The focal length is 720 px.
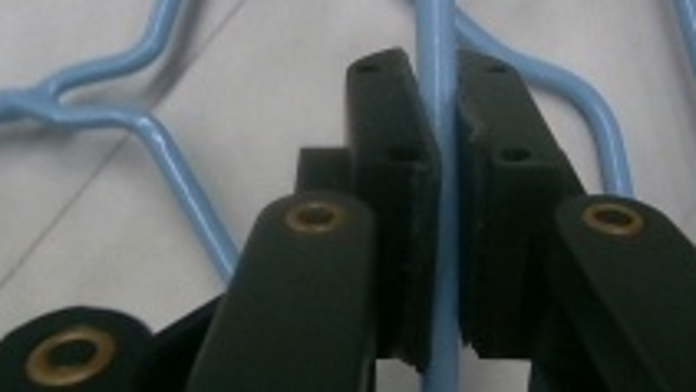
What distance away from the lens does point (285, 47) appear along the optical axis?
0.14m

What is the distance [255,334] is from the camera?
0.06m

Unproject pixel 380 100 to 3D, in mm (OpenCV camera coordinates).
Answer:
(5, -13, 99)

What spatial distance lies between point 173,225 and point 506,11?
0.07 m

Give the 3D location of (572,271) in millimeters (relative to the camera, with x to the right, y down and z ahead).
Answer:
(22, 8, 71)

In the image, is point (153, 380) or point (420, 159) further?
point (420, 159)

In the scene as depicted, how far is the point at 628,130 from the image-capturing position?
133 mm

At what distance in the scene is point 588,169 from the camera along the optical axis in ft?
0.43

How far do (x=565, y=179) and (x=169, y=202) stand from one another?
7.3 centimetres

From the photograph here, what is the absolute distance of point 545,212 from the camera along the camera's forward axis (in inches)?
3.23

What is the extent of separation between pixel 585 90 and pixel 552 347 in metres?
0.07

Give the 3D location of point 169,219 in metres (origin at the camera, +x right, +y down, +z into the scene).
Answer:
(-0.031, 0.004, 0.127)

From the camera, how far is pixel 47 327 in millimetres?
67

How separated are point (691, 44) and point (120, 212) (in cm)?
11.3

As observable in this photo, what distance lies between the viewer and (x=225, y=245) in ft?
0.40

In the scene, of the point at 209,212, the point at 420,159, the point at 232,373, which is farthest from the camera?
the point at 209,212

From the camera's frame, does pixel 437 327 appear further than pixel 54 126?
No

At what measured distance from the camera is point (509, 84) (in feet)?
0.33

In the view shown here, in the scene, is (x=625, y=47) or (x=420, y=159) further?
(x=625, y=47)

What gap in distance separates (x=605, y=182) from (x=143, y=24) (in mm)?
91

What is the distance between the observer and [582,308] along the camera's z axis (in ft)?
0.22

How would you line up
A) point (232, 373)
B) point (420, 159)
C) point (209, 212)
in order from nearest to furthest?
1. point (232, 373)
2. point (420, 159)
3. point (209, 212)

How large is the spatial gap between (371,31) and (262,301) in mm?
83
